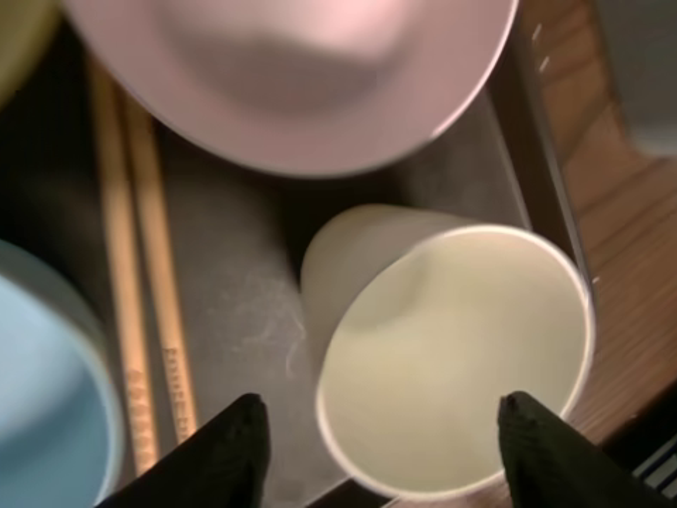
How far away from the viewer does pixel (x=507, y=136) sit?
18.8 cm
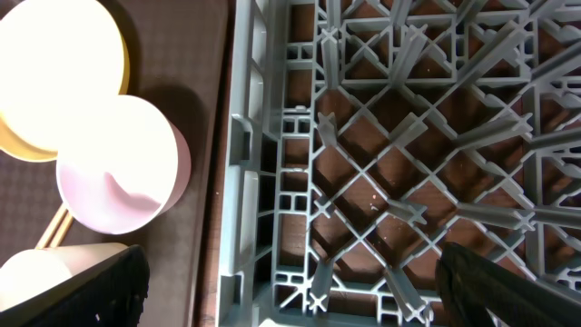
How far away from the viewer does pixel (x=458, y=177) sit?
24.5 cm
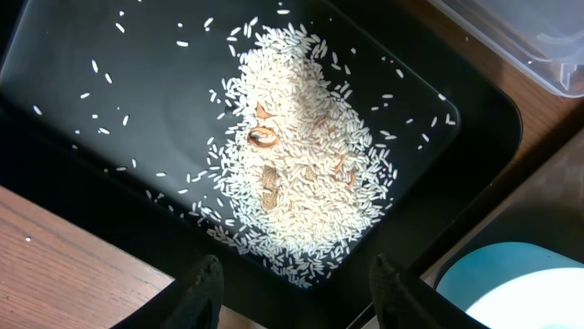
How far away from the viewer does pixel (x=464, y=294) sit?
18.5 cm
